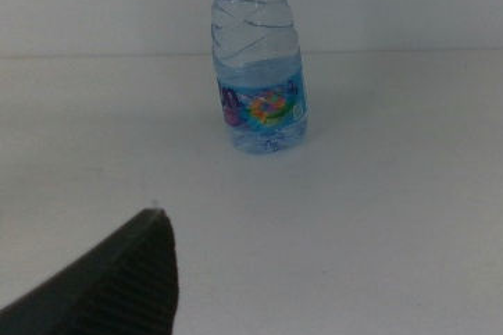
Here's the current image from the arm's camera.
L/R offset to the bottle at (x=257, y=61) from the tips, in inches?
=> Left by 2.4 in.
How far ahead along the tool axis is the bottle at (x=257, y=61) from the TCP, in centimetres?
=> About 32.9 cm.
